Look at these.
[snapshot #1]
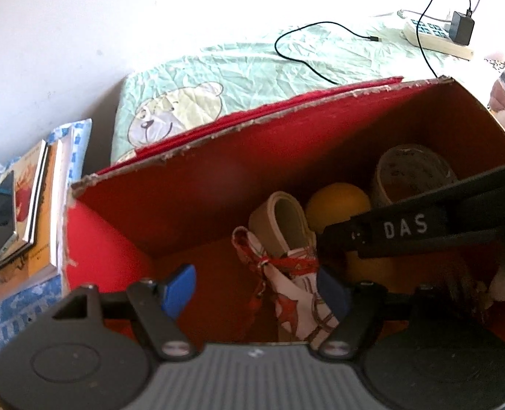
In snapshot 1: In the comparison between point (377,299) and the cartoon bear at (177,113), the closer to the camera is point (377,299).
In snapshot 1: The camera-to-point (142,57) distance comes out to 45.3 centimeters.
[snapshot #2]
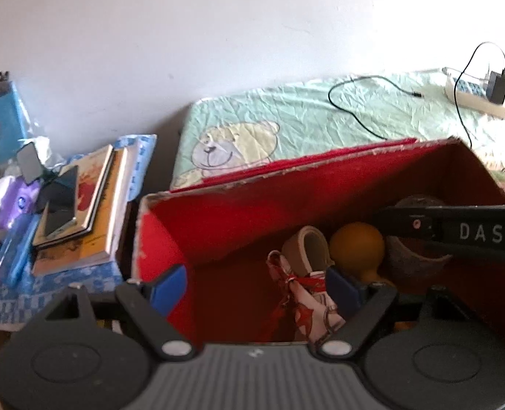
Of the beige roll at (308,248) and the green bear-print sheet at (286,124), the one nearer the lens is the beige roll.
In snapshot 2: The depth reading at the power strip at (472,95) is 41.2 centimeters.
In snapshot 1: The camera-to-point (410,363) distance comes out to 4.9 centimeters.
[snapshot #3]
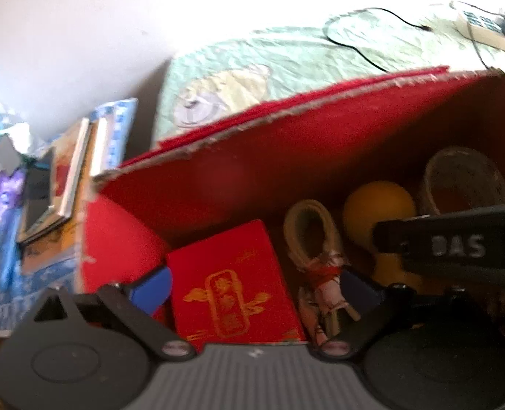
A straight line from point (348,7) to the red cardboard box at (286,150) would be 48.8 centimeters long.
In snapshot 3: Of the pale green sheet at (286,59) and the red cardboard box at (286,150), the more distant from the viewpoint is the pale green sheet.
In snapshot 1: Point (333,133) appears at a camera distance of 17.8 centimeters.
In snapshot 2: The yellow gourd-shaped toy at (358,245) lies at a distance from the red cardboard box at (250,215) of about 10.5 centimeters.
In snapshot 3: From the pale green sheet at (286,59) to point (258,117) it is 30.8 centimeters.
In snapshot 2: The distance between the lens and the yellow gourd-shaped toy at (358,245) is 24.0 centimeters.
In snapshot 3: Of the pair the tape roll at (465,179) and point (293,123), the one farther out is the tape roll at (465,179).
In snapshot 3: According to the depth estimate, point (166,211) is 18.8 centimeters from the camera.
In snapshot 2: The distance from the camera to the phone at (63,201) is 40.3 centimeters.
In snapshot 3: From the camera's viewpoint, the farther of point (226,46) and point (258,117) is point (226,46).
